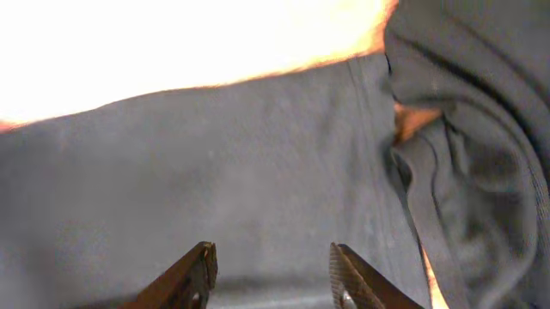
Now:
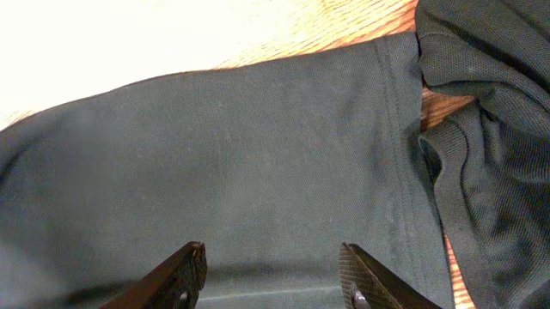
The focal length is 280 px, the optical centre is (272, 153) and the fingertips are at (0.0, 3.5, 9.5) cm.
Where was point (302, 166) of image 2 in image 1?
[285, 180]
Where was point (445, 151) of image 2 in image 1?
[416, 163]
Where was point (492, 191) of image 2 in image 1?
[460, 199]
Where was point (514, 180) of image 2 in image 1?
[479, 189]
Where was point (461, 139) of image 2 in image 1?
[429, 152]
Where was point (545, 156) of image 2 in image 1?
[505, 167]
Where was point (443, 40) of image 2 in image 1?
[410, 60]
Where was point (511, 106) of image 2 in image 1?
[473, 120]
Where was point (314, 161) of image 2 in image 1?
[296, 175]
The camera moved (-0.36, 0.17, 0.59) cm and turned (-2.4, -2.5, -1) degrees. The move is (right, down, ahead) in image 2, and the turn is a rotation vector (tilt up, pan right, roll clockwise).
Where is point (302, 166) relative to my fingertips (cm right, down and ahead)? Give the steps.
Match in image 1: (285, 180)
Lens distortion: small
With the camera's turn undone = (285, 180) rotated by (2.4, 2.5, 1) degrees = (297, 169)
Disparity in x = 297 - 302 = -5 px, too small to triangulate
Estimated depth: about 17.8 cm
Right of the camera = (x - centre x) * depth / focal length = (302 - 272) * 17.8 / 280 = 1.9 cm
Down from the camera = (y - centre y) * depth / focal length = (166 - 153) * 17.8 / 280 = 0.8 cm
Offset = (right, down, depth) - fingertips = (1.9, 0.8, 17.8) - (0.0, 3.5, 9.5) = (1.9, -2.7, 8.3) cm
Between the fingers? no
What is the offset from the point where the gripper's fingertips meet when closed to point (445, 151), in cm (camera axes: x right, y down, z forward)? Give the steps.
Match in image 1: (416, 163)
Lens distortion: small, but the shift is too small to rely on once the turn is undone
Estimated depth: about 13.4 cm
Right of the camera = (x - centre x) * depth / focal length = (445 - 272) * 13.4 / 280 = 8.3 cm
Down from the camera = (y - centre y) * depth / focal length = (151 - 153) * 13.4 / 280 = -0.1 cm
Offset = (right, down, depth) - fingertips = (8.3, -0.1, 13.4) - (0.0, 3.5, 9.5) = (8.3, -3.6, 3.9) cm
Between the fingers? no
